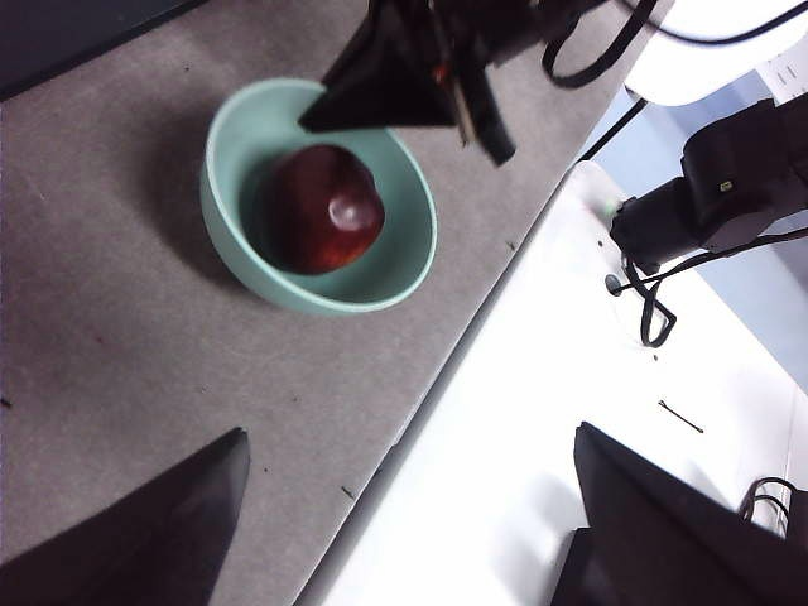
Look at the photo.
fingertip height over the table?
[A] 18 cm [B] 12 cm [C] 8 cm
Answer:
[A] 18 cm
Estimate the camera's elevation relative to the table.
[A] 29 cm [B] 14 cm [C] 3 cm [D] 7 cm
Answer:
[A] 29 cm
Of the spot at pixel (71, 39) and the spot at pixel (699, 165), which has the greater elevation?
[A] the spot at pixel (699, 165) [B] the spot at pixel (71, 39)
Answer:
[A] the spot at pixel (699, 165)
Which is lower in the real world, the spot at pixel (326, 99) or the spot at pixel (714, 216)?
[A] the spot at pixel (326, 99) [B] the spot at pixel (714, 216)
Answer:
[A] the spot at pixel (326, 99)
